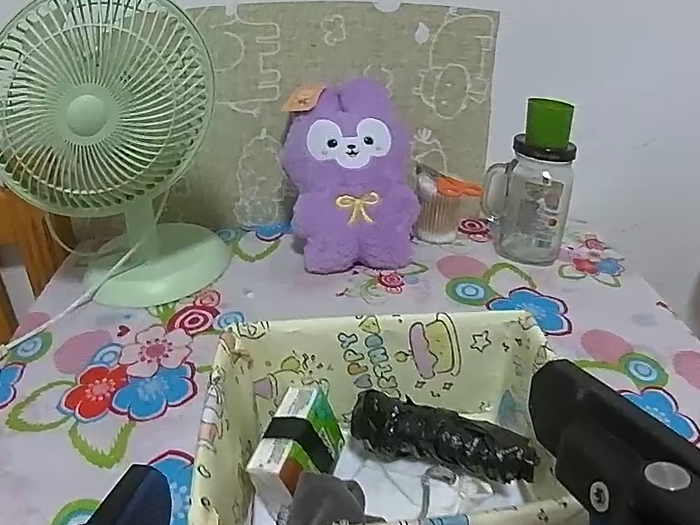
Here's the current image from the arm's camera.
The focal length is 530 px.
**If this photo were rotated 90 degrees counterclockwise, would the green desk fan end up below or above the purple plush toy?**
below

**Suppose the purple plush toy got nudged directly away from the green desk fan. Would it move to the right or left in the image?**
right

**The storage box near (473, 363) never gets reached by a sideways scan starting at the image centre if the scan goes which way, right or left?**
left

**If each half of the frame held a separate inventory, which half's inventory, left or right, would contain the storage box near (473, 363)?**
right

